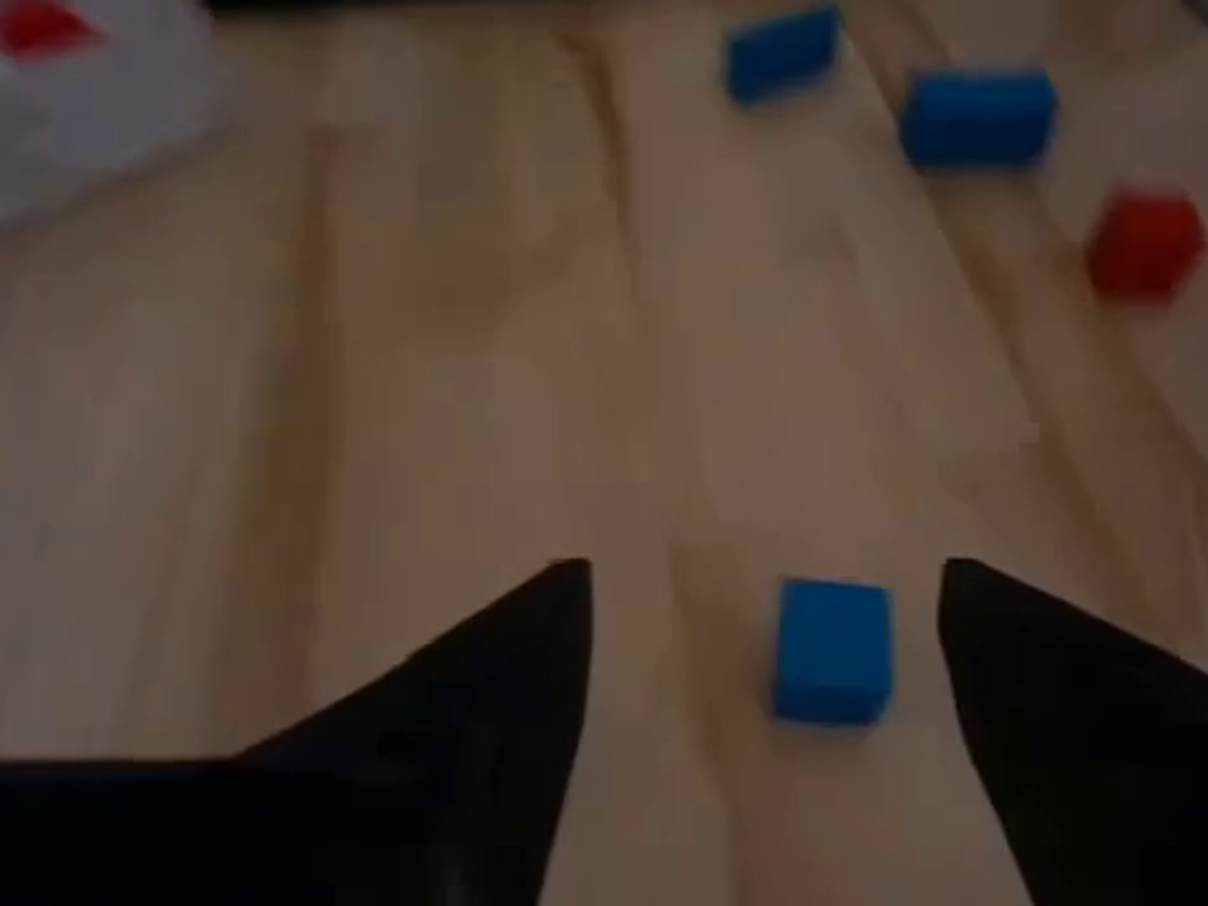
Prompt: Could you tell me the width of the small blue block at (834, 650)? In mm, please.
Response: 29 millimeters.

